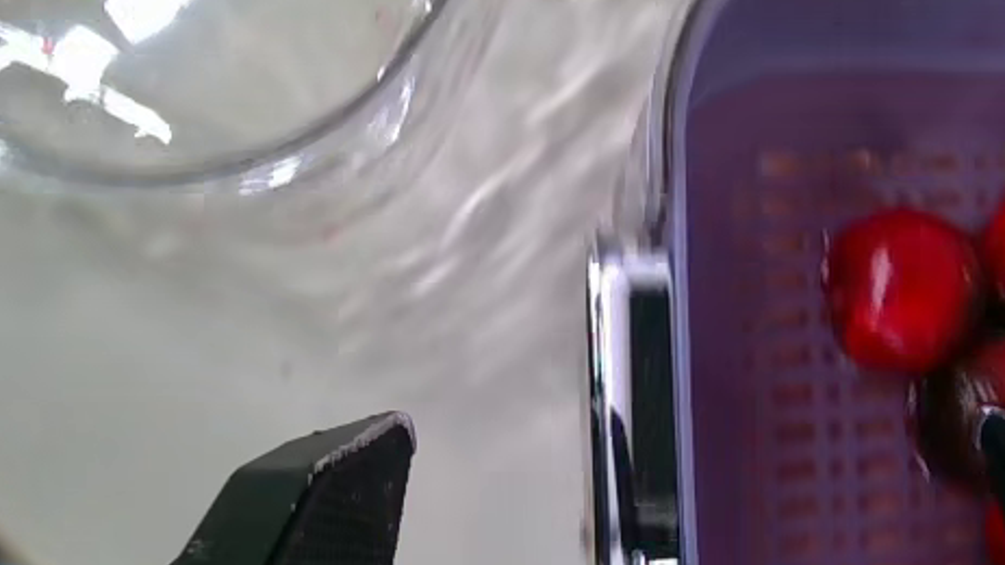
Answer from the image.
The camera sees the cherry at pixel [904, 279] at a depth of 16 cm.
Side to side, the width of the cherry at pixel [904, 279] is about 3 cm.
